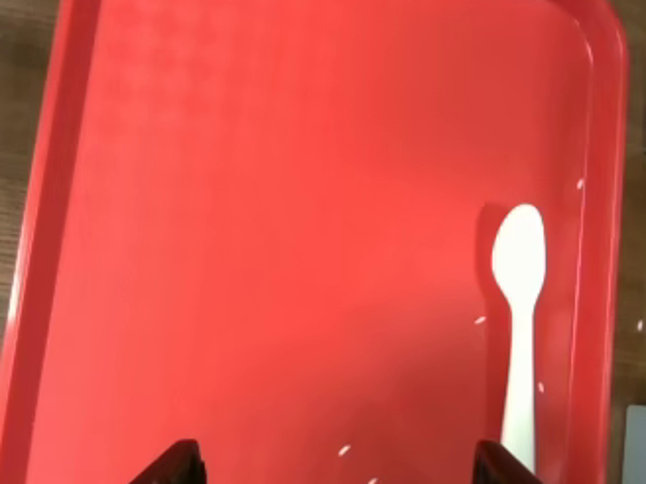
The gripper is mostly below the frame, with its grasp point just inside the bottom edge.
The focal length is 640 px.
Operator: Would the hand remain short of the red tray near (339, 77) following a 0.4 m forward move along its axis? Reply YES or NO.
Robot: NO
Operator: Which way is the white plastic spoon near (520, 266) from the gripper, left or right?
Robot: Right!
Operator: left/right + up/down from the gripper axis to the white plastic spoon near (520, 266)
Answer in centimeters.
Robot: 9.4 cm to the right, 8.6 cm down.
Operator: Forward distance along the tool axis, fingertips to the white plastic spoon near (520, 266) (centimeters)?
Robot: Roughly 23.0 cm.
